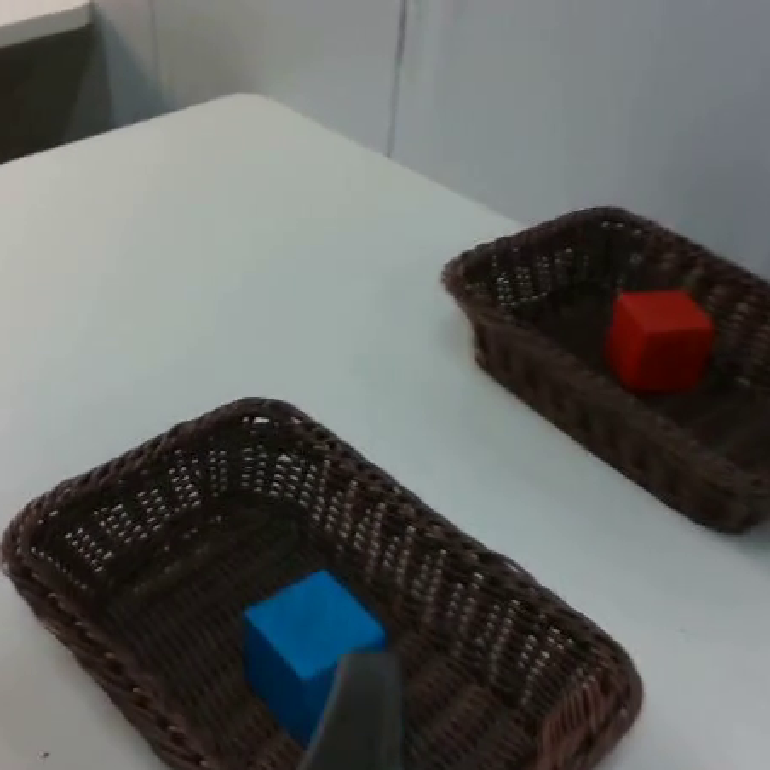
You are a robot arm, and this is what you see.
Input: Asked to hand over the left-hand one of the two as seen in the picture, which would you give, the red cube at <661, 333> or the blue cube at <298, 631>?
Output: The blue cube.
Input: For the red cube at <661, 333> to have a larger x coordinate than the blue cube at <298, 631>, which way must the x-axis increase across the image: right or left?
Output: Right.
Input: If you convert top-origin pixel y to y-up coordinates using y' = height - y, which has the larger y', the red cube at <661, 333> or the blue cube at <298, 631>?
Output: The red cube.
